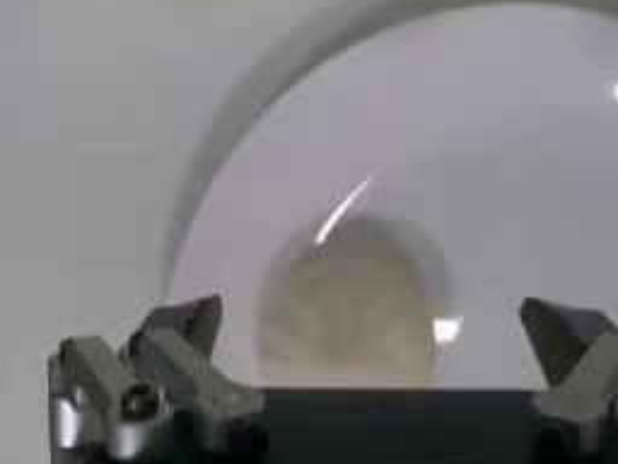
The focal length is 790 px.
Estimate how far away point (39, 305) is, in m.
0.367
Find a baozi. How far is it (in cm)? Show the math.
Location: (358, 305)
Opposite edges: (259, 317), (433, 317)
Span in pixels = 433 - 259 = 174 px
Real span ≈ 7.9 cm
Distance = focal length · real span / span in pixels = 790 · 7.9 / 174 = 35.9 cm
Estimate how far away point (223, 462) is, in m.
0.141
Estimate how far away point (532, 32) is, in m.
0.347
